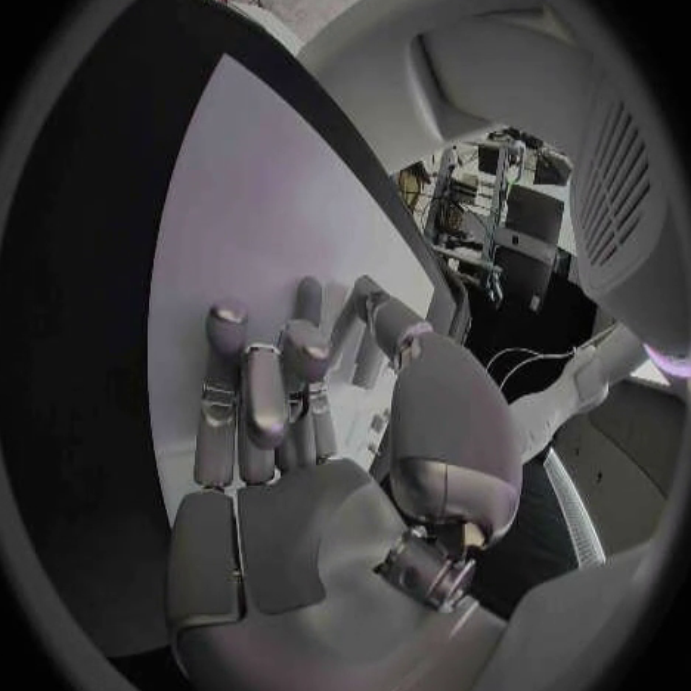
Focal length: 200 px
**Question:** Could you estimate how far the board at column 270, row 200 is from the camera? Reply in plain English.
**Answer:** The board at column 270, row 200 sits about 0.090 m away.

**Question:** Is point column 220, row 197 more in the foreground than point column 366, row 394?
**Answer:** yes

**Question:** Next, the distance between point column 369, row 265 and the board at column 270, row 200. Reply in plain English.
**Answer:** The distance is about 0.104 m.

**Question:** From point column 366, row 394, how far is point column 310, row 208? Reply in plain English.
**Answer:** 0.195 m

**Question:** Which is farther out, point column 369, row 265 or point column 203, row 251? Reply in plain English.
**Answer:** I think point column 369, row 265.

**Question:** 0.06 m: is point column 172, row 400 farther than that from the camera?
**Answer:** yes

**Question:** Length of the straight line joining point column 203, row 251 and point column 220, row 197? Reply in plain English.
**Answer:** Roughly 0.022 m.

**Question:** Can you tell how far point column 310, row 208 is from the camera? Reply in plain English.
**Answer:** The depth is 0.110 m.

